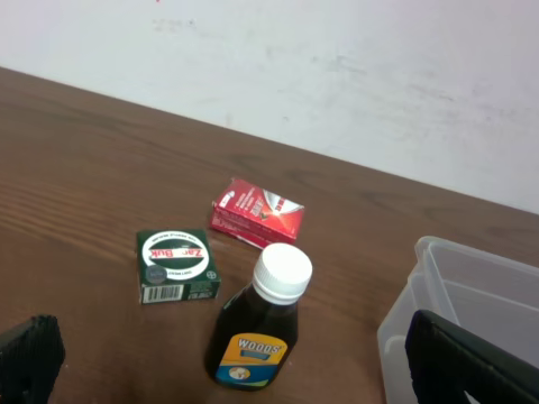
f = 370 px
As seen in the picture, which way should the gripper move horizontally to close the gap between itself and the white cap at (x=284, y=268)?
Answer: right
In this view, is the container at (x=506, y=299) located to the right of the fingertips? Answer yes or no.
Answer: Yes.
the spot where the green Zam-Buk box at (x=180, y=276) is: what camera-relative move (left/right, up/down, forward/back) gets the container at (x=506, y=299) there? (Unit: metres) Positive means left and down and forward.
Answer: [0.276, -0.024, -0.021]
